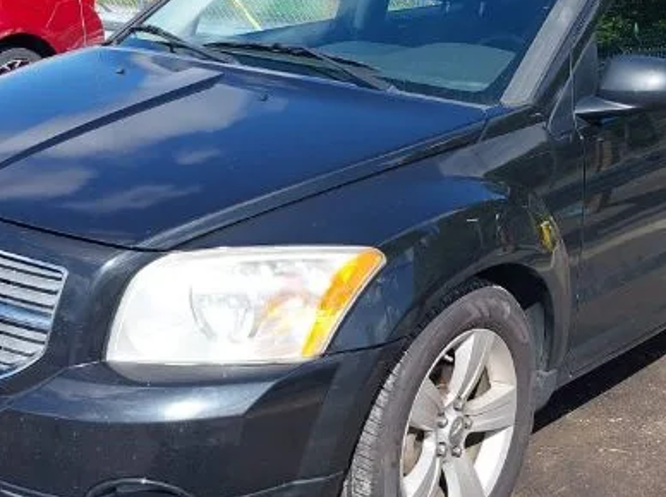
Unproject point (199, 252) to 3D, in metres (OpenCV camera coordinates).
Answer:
(-0.29, 0.01, 2.70)

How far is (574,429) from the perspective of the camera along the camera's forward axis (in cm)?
420

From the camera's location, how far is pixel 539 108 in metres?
3.42

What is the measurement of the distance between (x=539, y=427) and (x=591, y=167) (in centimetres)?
108

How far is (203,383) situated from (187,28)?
6.30 feet

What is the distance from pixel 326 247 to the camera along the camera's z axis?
276 centimetres

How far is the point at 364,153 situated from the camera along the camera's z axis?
3.06 meters

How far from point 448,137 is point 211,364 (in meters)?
0.94

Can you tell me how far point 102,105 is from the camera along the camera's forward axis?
3460 millimetres

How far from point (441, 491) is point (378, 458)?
47 cm

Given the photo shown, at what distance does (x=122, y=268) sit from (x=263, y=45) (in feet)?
4.80

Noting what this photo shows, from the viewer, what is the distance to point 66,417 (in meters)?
2.62

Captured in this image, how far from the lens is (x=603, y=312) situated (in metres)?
3.75

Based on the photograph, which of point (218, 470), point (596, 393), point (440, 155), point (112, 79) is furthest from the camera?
point (596, 393)

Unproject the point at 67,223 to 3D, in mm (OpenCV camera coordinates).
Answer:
(-585, -56, 2781)

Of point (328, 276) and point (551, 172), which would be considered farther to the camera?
point (551, 172)

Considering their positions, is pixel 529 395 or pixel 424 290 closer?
pixel 424 290

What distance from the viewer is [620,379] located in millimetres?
4636

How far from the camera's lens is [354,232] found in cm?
281

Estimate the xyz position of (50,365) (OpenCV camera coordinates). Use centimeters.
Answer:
(-60, 25, 269)

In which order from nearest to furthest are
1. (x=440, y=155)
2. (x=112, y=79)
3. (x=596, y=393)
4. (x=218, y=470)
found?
(x=218, y=470) → (x=440, y=155) → (x=112, y=79) → (x=596, y=393)

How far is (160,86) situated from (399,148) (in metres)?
0.87

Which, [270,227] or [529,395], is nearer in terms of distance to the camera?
[270,227]
